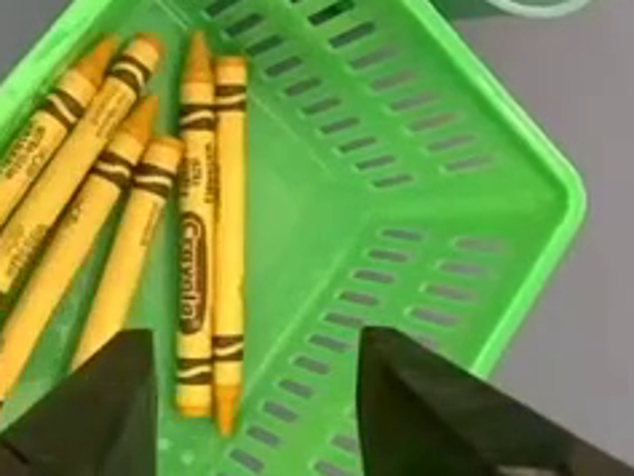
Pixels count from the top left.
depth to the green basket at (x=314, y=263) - 23 cm
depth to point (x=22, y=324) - 18 cm
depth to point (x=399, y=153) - 22 cm
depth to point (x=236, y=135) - 21 cm
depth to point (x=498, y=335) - 19 cm
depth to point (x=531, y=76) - 27 cm
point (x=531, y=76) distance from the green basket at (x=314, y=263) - 9 cm
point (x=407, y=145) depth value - 21 cm
